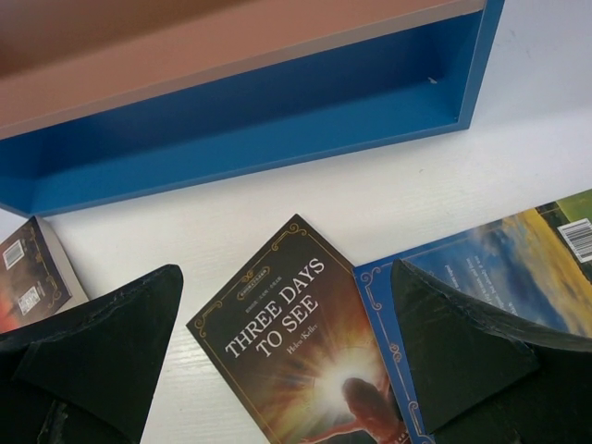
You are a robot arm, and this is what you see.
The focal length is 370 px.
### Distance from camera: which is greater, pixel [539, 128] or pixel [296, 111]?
pixel [296, 111]

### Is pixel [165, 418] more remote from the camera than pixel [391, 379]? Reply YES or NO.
YES.

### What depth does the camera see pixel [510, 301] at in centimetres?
26.4

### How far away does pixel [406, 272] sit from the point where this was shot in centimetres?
12.9

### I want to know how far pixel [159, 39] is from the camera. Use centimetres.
27.6

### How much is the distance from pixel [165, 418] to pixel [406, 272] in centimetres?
28.3

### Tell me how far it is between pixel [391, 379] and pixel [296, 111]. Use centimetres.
26.9

